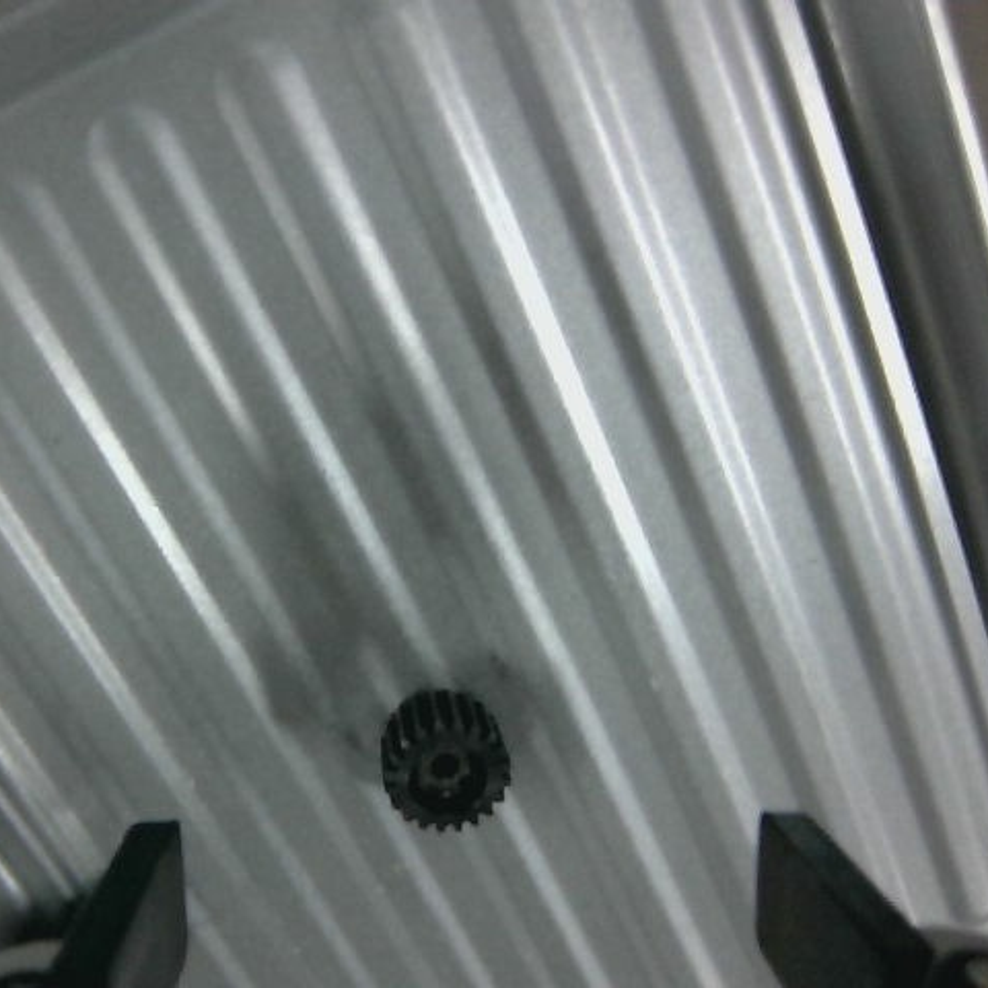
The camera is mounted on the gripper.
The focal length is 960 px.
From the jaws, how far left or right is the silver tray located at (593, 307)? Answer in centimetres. That's 2.0 cm to the right.
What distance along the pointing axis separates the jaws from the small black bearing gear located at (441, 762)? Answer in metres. Looks like 0.007 m.
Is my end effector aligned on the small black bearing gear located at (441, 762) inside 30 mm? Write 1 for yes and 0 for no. 1
